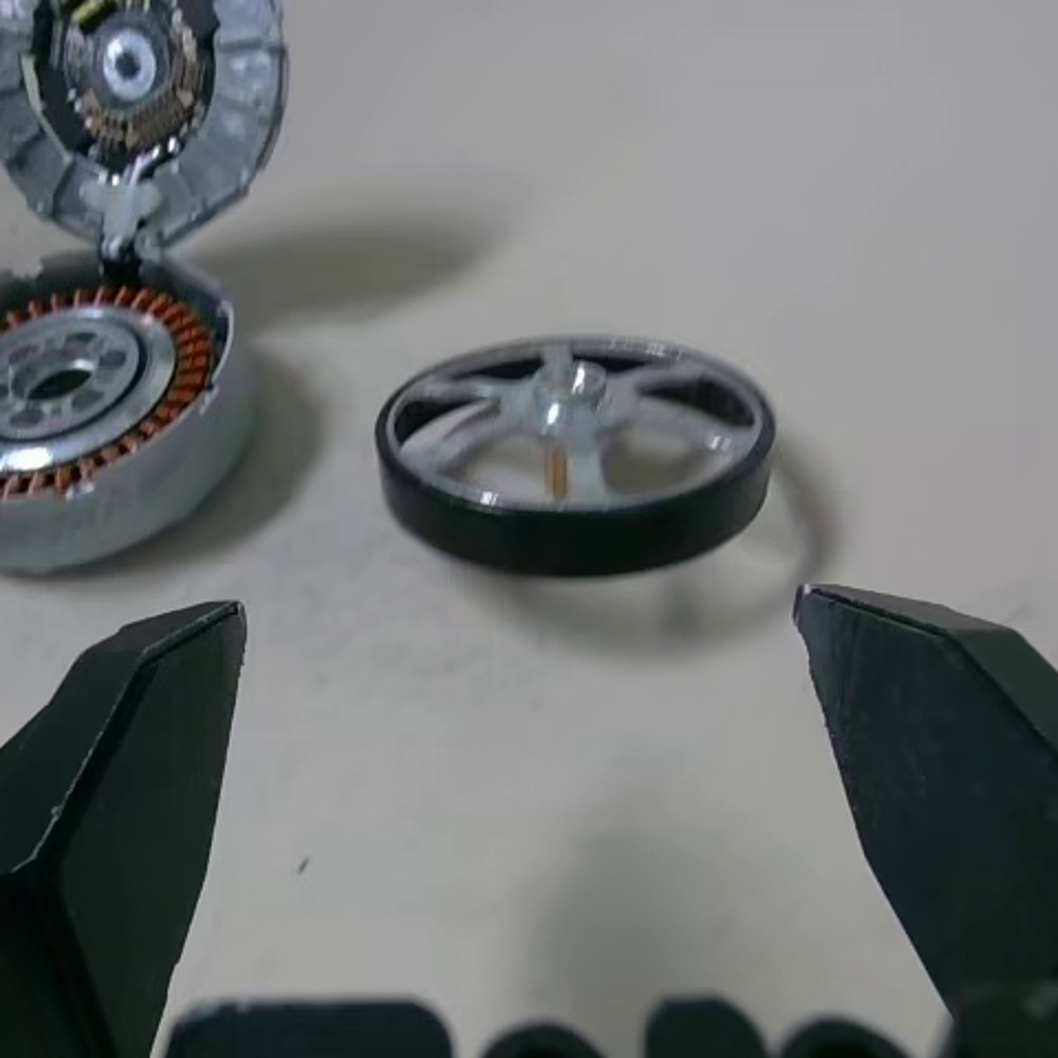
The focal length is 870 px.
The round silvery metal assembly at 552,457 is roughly 7.7 cm across.
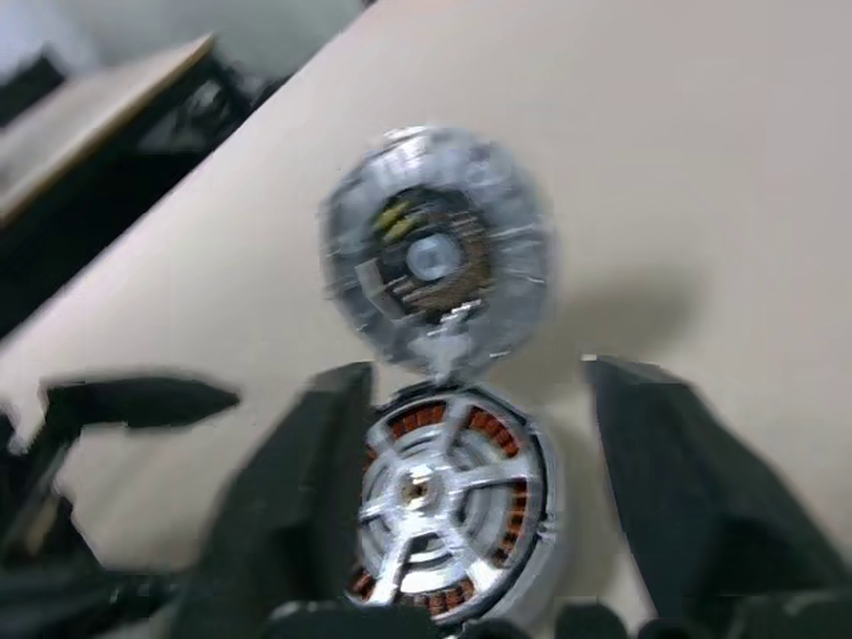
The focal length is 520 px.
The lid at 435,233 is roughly 8.2 cm across.
